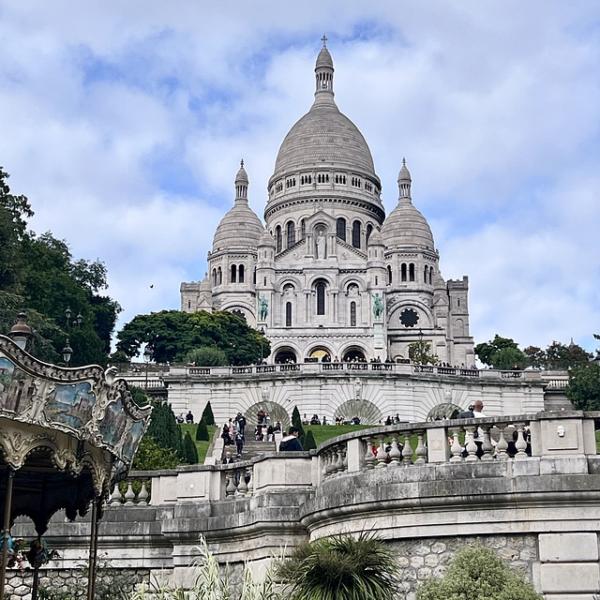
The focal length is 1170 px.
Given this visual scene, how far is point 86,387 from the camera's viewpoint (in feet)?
46.7

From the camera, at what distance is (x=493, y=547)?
1356 cm

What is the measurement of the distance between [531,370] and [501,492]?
50646mm

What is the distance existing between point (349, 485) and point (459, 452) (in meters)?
1.59

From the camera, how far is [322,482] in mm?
15969

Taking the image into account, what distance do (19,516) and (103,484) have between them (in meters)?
3.31

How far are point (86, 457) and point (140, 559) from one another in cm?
333

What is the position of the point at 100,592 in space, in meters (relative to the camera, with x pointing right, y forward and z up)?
(-2.97, 17.53, -4.37)

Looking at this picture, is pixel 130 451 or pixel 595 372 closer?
pixel 130 451

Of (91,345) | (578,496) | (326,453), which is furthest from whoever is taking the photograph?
(91,345)

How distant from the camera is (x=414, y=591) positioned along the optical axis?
13.9 meters

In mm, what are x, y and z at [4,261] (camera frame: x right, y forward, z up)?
(-12084, 47969, 1589)

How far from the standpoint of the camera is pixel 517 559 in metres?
13.4

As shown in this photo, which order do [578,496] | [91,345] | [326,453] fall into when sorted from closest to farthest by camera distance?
[578,496] → [326,453] → [91,345]

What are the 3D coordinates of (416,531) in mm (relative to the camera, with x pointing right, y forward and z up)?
(1392, 14000, -2755)

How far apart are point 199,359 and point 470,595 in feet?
217

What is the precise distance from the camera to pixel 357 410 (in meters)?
59.5

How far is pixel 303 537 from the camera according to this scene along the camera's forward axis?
16156 millimetres

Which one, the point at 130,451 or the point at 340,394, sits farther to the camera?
the point at 340,394

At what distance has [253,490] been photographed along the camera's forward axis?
1711 cm

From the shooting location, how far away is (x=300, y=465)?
16.5 m

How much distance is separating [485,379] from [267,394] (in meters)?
11.3
